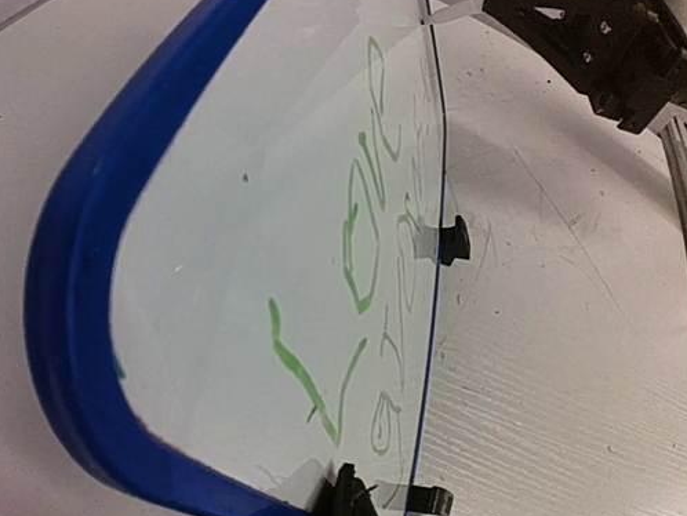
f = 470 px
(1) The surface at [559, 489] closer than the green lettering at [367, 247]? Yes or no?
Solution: no
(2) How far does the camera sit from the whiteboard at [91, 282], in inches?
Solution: 1.2
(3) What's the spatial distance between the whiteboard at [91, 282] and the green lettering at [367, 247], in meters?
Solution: 0.082
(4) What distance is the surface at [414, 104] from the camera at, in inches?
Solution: 7.3
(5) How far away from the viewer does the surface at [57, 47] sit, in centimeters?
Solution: 31.4
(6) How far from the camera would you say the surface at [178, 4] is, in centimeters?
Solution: 38.7
